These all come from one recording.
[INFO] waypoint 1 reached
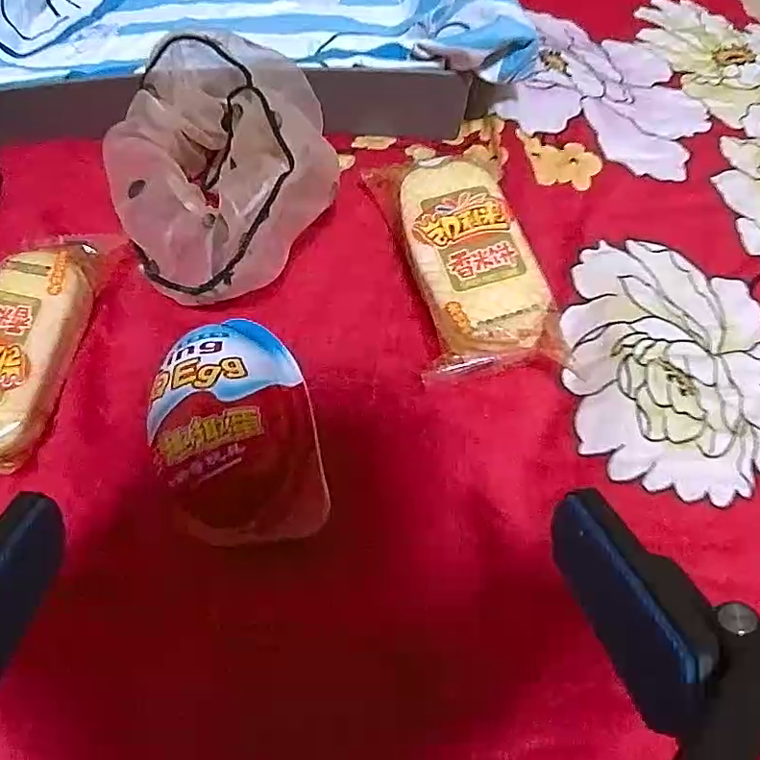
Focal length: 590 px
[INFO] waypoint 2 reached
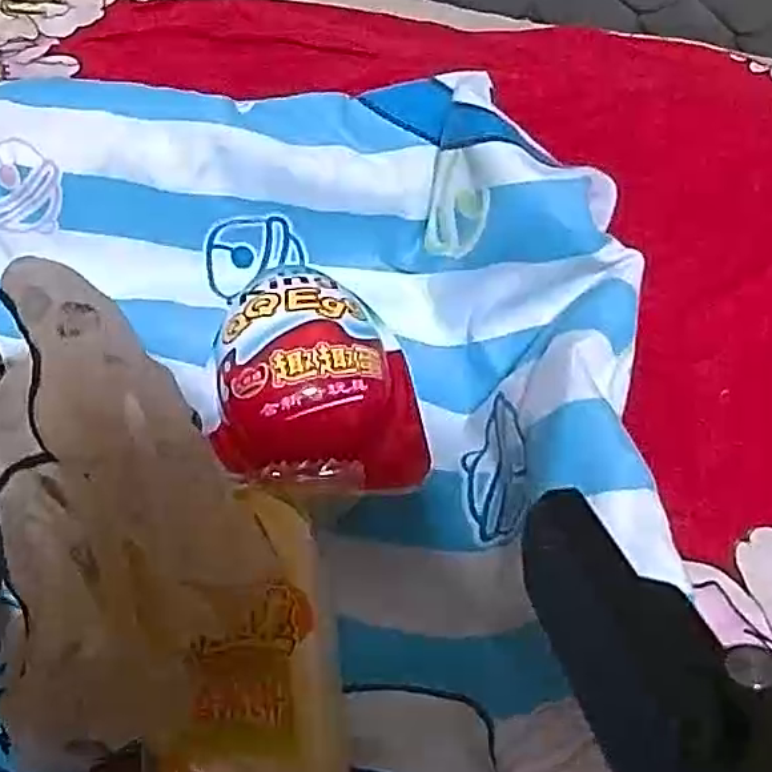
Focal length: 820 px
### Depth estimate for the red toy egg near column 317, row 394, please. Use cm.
Estimated at 19.2 cm.

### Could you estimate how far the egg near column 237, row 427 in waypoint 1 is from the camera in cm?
The depth is 14.8 cm.

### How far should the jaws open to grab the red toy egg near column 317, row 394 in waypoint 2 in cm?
That'd be about 4.9 cm.

